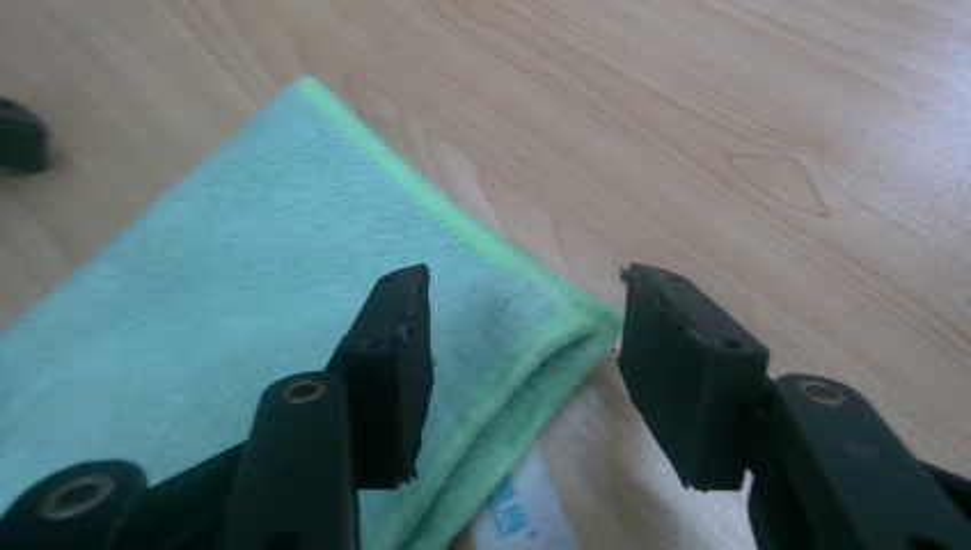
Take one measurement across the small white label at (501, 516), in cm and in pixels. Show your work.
Physical span ≈ 2.0 cm
Edge pixels: (473, 528), (554, 497)
Span in the image = √((554 - 473)² + (528 - 497)²) = 87 px
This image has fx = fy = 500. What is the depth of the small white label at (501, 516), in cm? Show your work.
Depth = focal length · physical span / span in the image = 500 · 2.0 / 87 = 11.5 cm
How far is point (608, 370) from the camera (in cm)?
12.0
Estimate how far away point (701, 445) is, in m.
0.072
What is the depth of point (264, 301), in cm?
12.5
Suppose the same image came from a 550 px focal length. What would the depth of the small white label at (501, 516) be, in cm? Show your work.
Depth = focal length · physical span / span in the image = 550 · 2.0 / 87 = 12.6 cm
